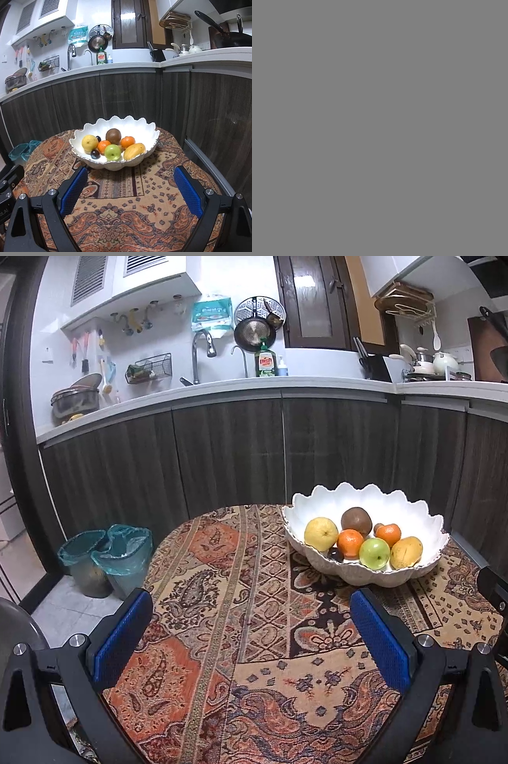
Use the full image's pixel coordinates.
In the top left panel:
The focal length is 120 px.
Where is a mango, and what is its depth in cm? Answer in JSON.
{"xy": [134, 150], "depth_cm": 32.5}
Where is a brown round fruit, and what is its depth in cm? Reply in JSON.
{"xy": [113, 136], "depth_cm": 39.2}
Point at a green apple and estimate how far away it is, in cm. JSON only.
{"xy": [112, 152], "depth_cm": 32.1}
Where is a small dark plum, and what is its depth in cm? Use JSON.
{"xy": [95, 154], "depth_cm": 34.4}
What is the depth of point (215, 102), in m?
0.314
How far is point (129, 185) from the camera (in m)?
0.264
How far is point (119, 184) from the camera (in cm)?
26.8
